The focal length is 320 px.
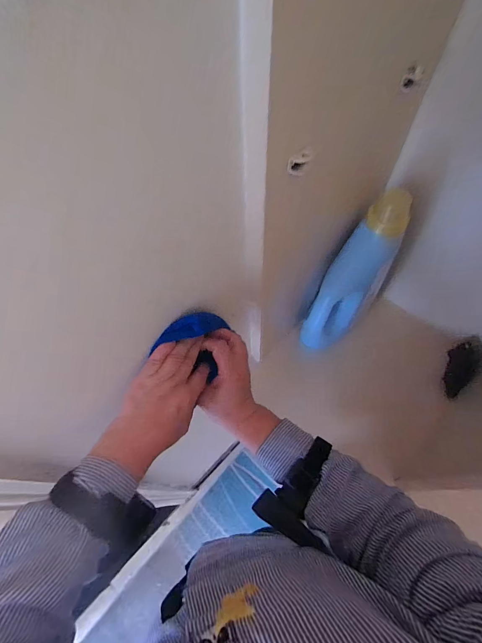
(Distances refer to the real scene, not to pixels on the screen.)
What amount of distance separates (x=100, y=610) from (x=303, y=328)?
114.3 centimetres

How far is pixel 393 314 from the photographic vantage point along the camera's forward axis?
0.716 m

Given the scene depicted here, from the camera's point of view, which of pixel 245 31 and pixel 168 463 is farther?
pixel 168 463

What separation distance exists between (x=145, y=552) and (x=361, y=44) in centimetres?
148.3

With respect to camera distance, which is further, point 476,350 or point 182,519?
point 182,519

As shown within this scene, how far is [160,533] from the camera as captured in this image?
1.126m

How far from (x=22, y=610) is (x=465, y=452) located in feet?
1.961

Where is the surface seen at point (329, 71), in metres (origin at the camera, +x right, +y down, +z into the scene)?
(0.159, -0.451, 0.579)

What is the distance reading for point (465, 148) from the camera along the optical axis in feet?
1.932

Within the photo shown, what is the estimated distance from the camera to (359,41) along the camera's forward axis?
21.16 inches

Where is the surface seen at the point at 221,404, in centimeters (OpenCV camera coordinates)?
(-2.3, 10.0, 38.5)

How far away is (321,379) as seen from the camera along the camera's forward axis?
2.330 feet

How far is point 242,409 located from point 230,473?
91.9 cm

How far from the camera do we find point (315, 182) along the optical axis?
2.136 feet

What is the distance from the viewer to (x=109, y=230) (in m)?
0.341

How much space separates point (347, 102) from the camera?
57.5 cm

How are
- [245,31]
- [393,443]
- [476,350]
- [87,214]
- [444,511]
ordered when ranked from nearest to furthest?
[245,31]
[87,214]
[444,511]
[476,350]
[393,443]

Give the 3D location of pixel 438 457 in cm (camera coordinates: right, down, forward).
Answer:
(36.0, 24.8, 58.6)

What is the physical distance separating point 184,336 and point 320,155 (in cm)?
48.6

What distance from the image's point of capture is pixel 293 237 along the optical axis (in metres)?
0.711

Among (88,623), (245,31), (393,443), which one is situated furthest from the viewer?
(88,623)

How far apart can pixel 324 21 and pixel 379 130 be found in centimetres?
21.6

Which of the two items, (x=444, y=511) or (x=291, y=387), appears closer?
(x=444, y=511)
